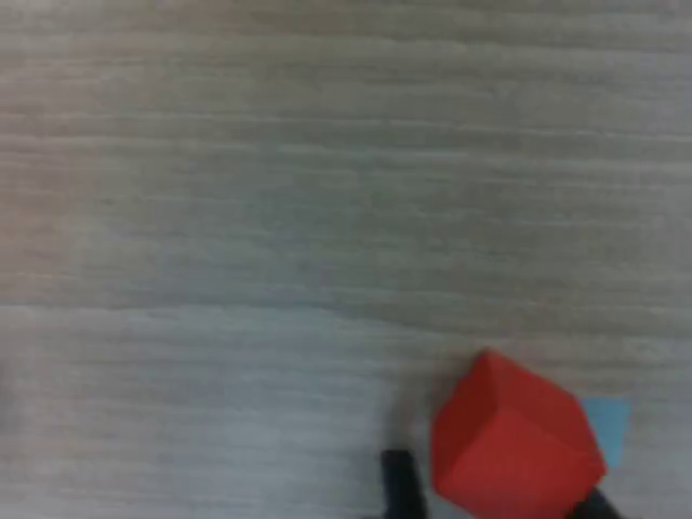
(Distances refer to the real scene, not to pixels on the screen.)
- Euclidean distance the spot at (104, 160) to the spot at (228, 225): 0.03 m.
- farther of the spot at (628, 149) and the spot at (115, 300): The spot at (115, 300).
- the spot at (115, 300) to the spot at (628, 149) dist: 0.12 m.
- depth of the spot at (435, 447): 0.15 m.
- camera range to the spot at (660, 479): 0.16 m.
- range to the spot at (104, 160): 0.14 m.
